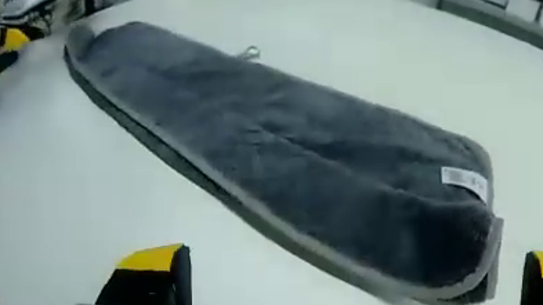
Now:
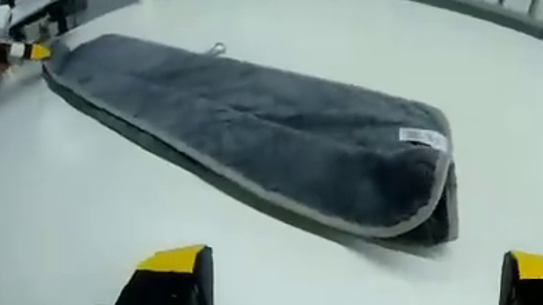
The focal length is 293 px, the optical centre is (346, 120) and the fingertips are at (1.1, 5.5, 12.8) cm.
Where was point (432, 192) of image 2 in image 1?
[481, 258]
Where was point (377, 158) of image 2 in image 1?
[420, 205]
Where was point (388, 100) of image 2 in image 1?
[431, 131]
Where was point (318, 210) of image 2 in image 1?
[353, 260]
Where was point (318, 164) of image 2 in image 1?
[355, 206]
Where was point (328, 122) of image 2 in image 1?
[366, 153]
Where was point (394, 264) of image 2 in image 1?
out of view
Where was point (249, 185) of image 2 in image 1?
[280, 225]
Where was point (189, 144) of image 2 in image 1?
[215, 166]
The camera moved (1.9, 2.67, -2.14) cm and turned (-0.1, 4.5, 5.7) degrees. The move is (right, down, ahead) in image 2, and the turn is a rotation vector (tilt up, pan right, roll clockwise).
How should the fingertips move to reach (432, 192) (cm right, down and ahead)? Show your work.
Same point in image 1: (481, 258)
Lens distortion: too large to triangulate
Estimated depth ~ 15.6 cm
Right of the camera ~ 4.8 cm
Down from the camera ~ 4.0 cm
From the fingertips = (right, down, depth) - fingertips = (4.8, 4.0, 15.6) - (1.1, 5.5, 12.8) = (3.7, -1.5, 2.8) cm
Between the fingers? no
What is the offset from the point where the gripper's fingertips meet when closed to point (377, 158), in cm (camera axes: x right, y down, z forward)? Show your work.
Same point in image 1: (420, 205)
Lens distortion: too large to triangulate
Estimated depth ~ 22.8 cm
Right of the camera = (x - centre x) * depth / focal length = (377 - 346) * 22.8 / 293 = 2.4 cm
Down from the camera = (y - centre y) * depth / focal length = (158 - 120) * 22.8 / 293 = 3.0 cm
From the fingertips = (right, down, depth) - fingertips = (2.4, 3.0, 22.8) - (1.1, 5.5, 12.8) = (1.3, -2.5, 10.0) cm
Between the fingers? no
